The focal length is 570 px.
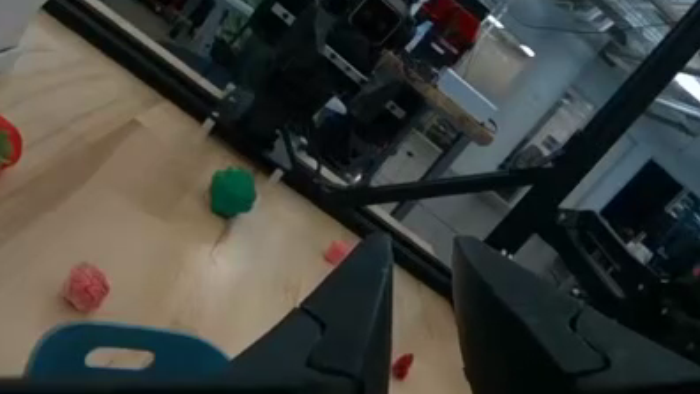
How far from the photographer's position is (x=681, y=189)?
439.8 cm

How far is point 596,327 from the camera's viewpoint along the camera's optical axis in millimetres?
68

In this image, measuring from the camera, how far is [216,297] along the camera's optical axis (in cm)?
45.3

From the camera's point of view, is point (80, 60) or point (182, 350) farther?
point (80, 60)

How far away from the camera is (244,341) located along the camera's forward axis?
43.2cm

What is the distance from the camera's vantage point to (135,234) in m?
0.45

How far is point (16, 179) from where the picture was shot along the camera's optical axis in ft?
1.34

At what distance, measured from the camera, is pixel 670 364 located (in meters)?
0.06

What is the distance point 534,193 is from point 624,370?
763 millimetres

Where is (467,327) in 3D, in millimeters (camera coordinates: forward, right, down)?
(96, 20, 22)

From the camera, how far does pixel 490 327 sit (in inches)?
3.31

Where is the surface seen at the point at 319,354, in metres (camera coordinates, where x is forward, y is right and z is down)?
(0.064, -0.003, 0.017)

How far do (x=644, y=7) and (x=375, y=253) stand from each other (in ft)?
17.64

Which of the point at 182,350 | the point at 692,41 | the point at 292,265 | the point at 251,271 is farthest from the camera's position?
the point at 692,41

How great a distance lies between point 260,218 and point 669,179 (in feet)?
15.24

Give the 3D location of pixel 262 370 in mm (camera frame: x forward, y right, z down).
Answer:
(61, -9, 18)

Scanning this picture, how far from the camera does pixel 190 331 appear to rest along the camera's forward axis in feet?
1.31

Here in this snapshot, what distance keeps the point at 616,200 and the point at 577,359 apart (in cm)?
492.9

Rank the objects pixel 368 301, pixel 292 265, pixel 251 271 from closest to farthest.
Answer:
pixel 368 301, pixel 251 271, pixel 292 265

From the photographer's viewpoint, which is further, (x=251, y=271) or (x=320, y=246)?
(x=320, y=246)

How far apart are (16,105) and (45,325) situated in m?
0.25

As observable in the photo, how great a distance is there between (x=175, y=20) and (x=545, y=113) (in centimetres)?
313.1

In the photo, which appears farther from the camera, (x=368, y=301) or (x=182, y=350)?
(x=182, y=350)
